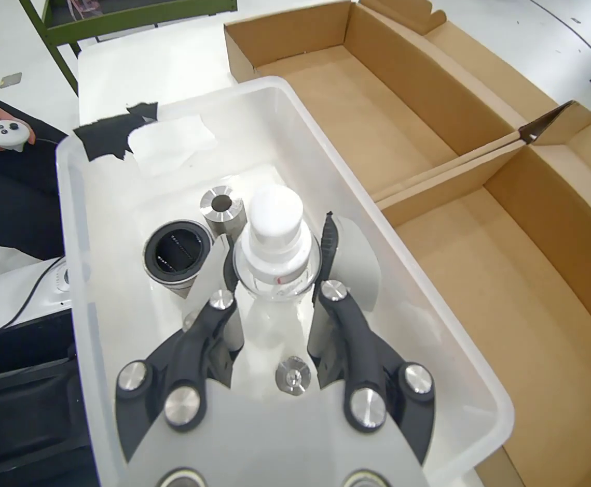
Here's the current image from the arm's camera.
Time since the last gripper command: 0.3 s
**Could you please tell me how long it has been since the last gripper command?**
It has been 0.3 s since the last gripper command.

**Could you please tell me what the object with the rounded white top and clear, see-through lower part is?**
It looks like a clear bottle with a white cap.

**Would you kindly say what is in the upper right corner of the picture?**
It is an open brown cardboard box.

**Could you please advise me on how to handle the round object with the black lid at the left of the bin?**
Please grip it gently around its sides and keep it upright, without pressing on the black lid.

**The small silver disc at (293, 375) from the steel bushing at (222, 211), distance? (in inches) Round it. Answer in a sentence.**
A string stretched from the small silver disc at (293, 375) to the steel bushing at (222, 211) would measure 6 inches.

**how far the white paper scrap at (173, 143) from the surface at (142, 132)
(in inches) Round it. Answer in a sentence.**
The real-world distance between the white paper scrap at (173, 143) and the surface at (142, 132) is approximately 1 inch.

